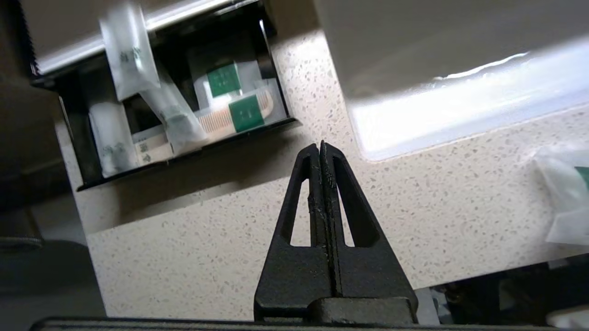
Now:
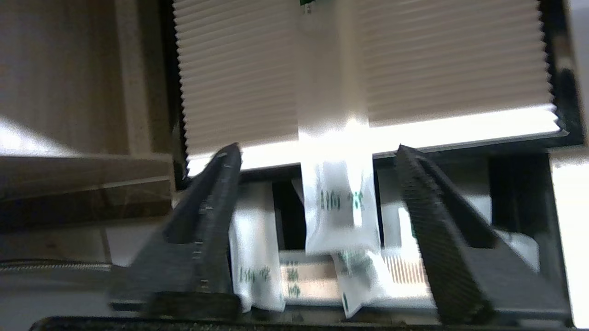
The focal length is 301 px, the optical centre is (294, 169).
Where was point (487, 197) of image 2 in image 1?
[255, 62]
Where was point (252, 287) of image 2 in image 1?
[111, 158]
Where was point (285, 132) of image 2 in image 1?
[95, 26]
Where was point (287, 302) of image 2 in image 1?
[142, 166]
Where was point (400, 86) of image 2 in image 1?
out of view
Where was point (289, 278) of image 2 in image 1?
[142, 151]
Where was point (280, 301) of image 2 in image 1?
[136, 166]
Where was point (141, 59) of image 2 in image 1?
out of view
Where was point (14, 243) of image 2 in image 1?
out of view
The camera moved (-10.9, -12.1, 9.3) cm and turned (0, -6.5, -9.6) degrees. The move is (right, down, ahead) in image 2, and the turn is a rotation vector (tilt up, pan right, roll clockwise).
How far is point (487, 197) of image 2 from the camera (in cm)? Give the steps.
Match in image 1: (255, 62)
Lens distortion: small
With the camera's turn undone = (255, 62) rotated by (0, 6.5, 9.6) degrees = (307, 60)
Disparity in x = 307 − 487 = -180 px
Pixels from centre = 307 − 294 = 13 px
Depth = (focal length × move right − pixels from centre × move ahead) ÷ disparity = (301 × (-10.9) − 13 × 9.3) ÷ (-180) = (-3280.9 − 120.9) ÷ (-180) = -3401.8 ÷ (-180) = 18.9 cm
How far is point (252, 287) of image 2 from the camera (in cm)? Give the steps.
Match in image 1: (111, 158)
Lens distortion: small
With the camera's turn undone = (111, 158) rotated by (0, 6.5, 9.6) degrees = (159, 133)
Disparity in y = 133 − 287 = -154 px
Pixels from centre = 133 − 169 = -36 px
Depth = (focal length × move down − pixels from centre × move ahead) ÷ disparity = (301 × (-12.1) − (-36) × 9.3) ÷ (-154) = (-3642.1 − (-334.8)) ÷ (-154) = -3307.3 ÷ (-154) = 21.5 cm
